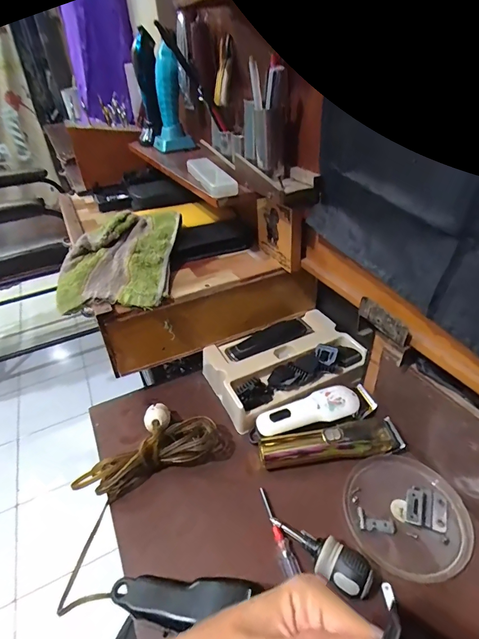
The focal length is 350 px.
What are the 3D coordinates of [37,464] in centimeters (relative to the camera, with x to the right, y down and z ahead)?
(-80.4, 57.7, 140.3)

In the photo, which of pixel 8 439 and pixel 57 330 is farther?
pixel 57 330

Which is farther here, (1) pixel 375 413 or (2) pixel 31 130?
(2) pixel 31 130

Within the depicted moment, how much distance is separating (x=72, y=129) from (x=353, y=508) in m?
0.884

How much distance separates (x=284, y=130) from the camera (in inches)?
17.73

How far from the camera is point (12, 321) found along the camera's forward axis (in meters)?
2.124

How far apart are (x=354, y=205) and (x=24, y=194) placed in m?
2.295

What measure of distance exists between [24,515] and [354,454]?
4.396ft

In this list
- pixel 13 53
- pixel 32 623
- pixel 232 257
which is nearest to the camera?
pixel 232 257

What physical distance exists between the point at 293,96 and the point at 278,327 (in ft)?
1.092

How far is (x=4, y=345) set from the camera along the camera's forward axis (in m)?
2.093

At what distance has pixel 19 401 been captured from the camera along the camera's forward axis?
167.3cm

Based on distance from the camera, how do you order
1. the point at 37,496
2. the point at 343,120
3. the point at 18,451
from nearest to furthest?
the point at 343,120, the point at 37,496, the point at 18,451

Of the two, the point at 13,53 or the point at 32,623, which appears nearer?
the point at 32,623

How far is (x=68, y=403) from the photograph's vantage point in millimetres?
1657

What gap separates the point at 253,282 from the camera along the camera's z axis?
0.544m

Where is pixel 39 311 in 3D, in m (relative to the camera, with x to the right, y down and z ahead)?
(-1.285, -0.054, 2.272)

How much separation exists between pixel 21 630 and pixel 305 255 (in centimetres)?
134.3

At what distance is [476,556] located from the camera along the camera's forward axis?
1.222 feet

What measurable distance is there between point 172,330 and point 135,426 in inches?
6.28

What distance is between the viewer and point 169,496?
0.440 m

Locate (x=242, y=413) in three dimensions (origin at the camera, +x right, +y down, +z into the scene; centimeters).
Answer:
(0.4, 13.1, 49.0)

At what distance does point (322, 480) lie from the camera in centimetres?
44.3
